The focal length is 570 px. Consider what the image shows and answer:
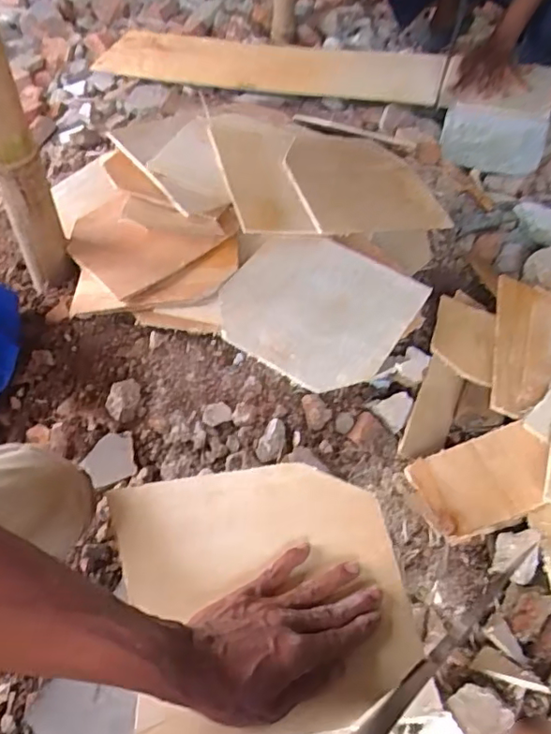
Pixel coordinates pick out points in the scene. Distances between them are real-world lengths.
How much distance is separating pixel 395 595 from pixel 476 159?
89.1 centimetres

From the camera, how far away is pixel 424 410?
0.707 m

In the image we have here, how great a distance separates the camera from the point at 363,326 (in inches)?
27.19

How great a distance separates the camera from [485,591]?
1.936 ft

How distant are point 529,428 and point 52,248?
2.113 ft

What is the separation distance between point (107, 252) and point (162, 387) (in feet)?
0.758

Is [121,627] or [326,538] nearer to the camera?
[121,627]

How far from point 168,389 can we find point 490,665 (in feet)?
1.470

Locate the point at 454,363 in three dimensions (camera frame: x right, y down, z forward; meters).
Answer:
(0.226, -0.004, 0.715)

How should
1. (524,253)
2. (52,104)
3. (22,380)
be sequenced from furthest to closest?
(52,104)
(524,253)
(22,380)

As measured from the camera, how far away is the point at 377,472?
2.184ft

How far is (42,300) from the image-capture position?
815 mm

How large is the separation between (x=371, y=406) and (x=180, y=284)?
0.291 m

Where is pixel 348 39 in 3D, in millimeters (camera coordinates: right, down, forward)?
(186, -837, 1454)

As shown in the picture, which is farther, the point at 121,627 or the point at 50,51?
the point at 50,51

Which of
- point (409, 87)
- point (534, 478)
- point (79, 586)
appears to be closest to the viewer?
point (79, 586)

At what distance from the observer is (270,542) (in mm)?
503

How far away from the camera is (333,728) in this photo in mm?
417

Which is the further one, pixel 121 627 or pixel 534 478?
pixel 534 478

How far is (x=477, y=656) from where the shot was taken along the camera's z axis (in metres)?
0.542

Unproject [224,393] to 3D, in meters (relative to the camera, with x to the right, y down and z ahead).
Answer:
(-0.062, 0.032, 0.687)

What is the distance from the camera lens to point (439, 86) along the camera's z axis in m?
1.125

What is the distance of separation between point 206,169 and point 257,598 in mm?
577
